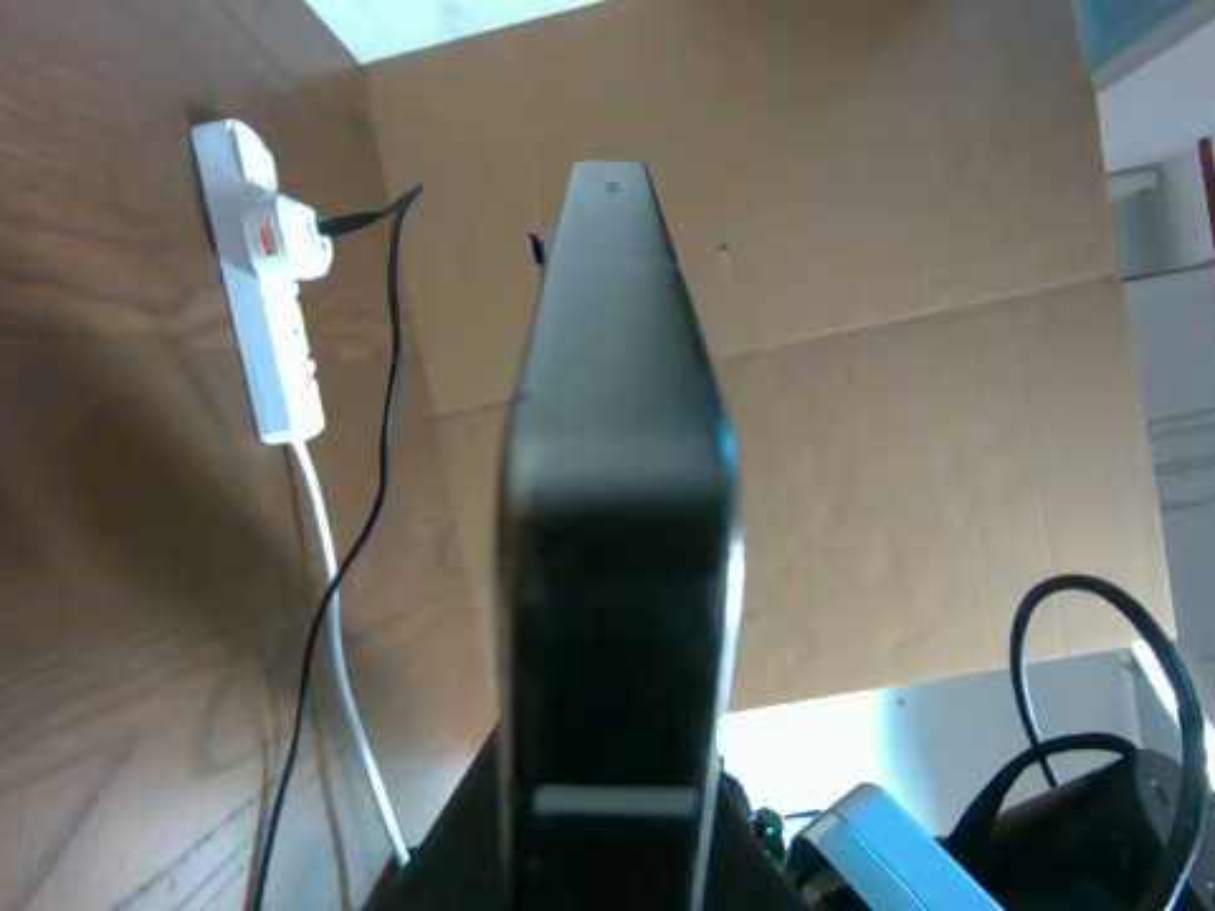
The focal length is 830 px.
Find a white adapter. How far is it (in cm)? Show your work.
Position in the image: (272, 244)
Edges: (244, 125), (317, 433)
Span in the image = sqrt((317 - 244)^2 + (433 - 125)^2) = 317 px
Real span: about 20.3 cm
Depth = focal length * real span / span in the image = 830 * 20.3 / 317 = 53.2 cm
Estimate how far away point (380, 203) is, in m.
0.91
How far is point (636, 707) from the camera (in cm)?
5.2
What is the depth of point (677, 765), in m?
0.05
